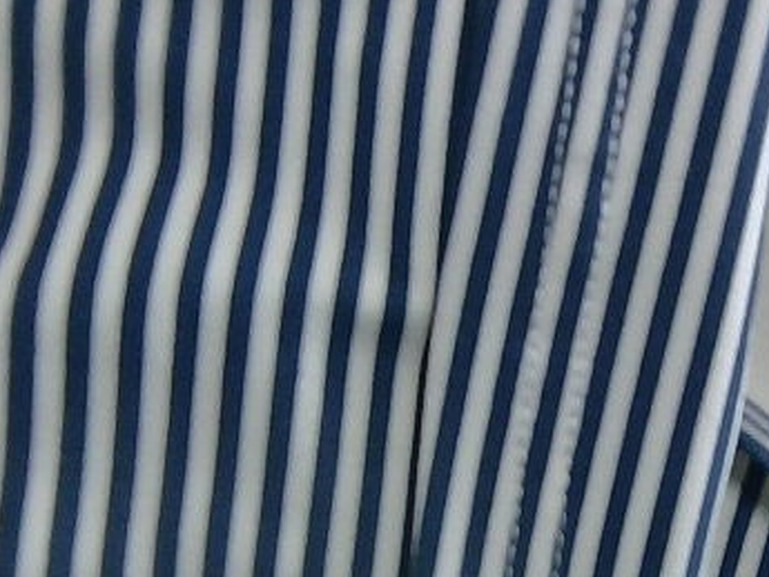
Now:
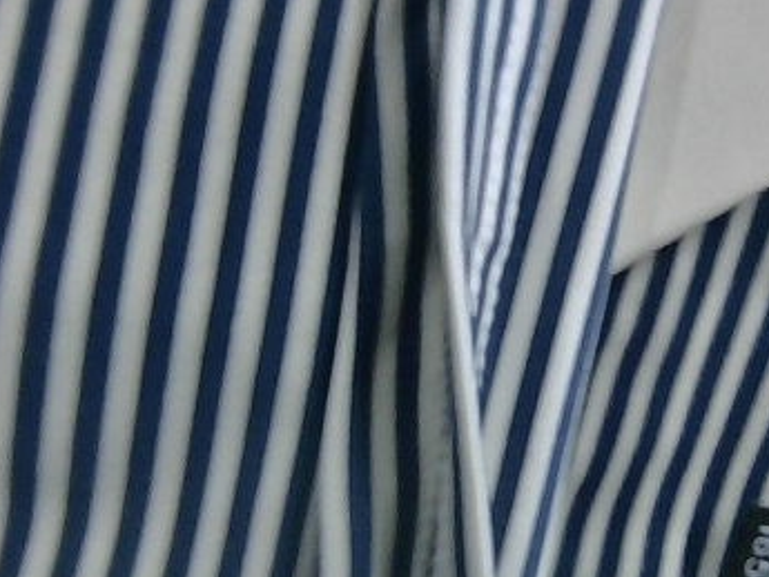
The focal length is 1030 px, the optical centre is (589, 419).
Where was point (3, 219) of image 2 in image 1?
out of view
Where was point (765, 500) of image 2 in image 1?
out of view
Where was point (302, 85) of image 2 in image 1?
out of view
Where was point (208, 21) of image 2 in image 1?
out of view
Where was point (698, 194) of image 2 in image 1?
out of view
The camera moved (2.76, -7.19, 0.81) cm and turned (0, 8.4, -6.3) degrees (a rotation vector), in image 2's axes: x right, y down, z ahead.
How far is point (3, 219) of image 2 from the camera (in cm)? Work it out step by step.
Match in image 1: out of view, so can't triangulate
Estimated depth ≈ 11.4 cm
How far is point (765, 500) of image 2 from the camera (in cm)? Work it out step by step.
Match in image 1: out of view, so can't triangulate
Estimated depth ≈ 14.7 cm
